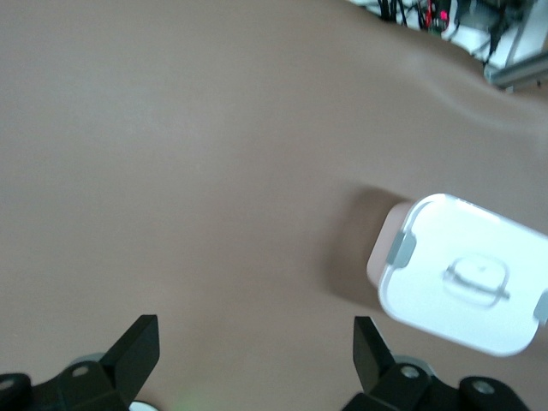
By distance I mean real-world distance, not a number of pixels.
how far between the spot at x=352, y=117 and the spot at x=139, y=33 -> Approx. 458 millimetres.
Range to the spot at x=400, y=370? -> Approx. 106 millimetres.
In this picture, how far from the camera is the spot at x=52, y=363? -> Approx. 687 millimetres.
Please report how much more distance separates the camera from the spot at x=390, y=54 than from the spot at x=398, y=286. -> Approx. 111 millimetres.
